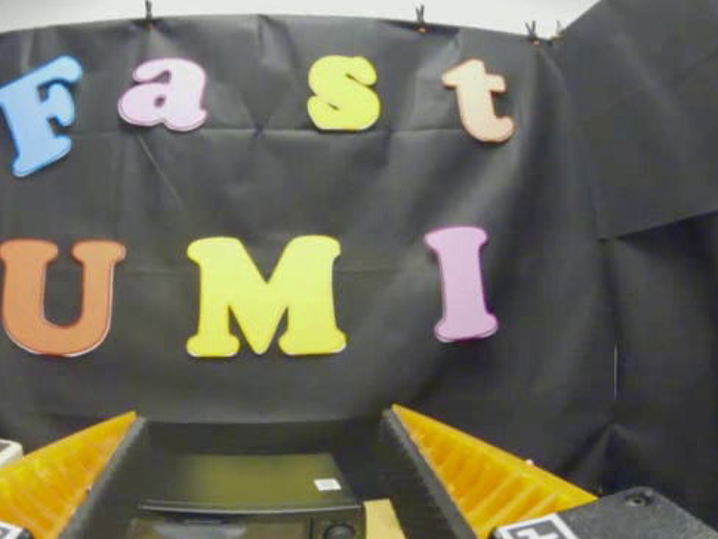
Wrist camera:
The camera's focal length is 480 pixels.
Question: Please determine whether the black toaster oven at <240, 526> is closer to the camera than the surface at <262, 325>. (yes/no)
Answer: yes

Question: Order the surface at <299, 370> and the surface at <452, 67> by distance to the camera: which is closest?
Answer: the surface at <299, 370>

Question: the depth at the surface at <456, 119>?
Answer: around 48.6 inches

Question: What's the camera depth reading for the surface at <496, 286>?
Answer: around 45.1 inches

